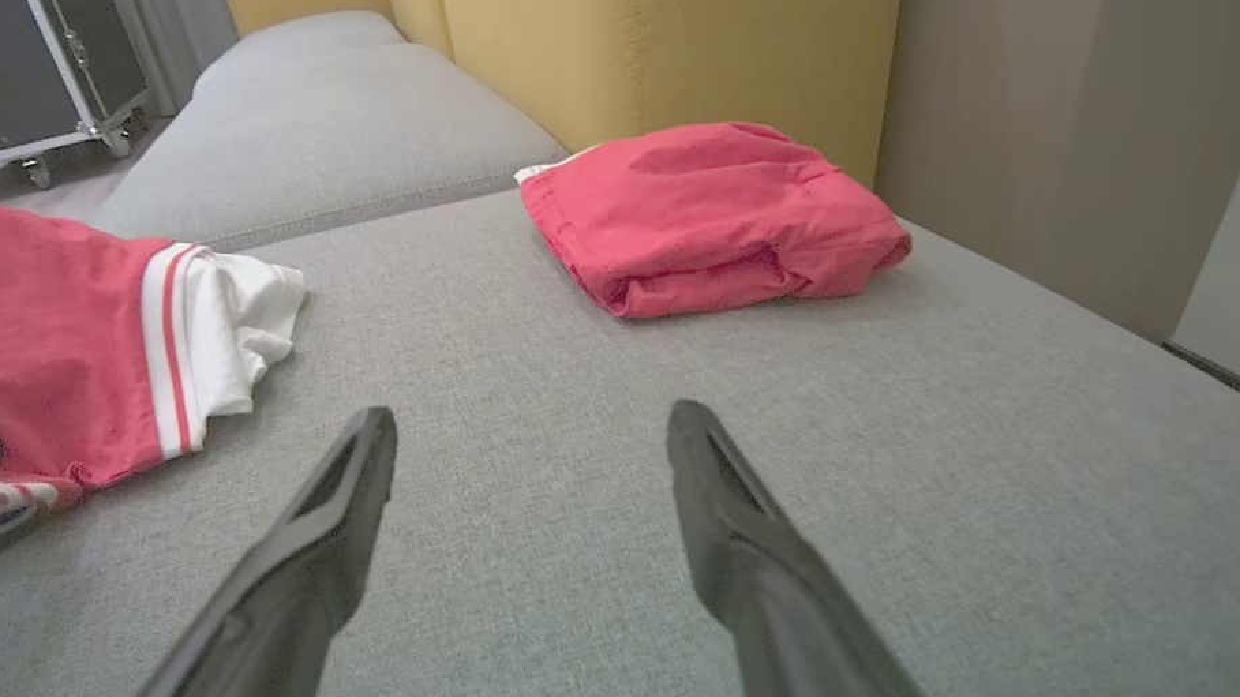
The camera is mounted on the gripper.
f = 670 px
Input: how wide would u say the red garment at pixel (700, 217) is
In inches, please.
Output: approx. 6.5 in
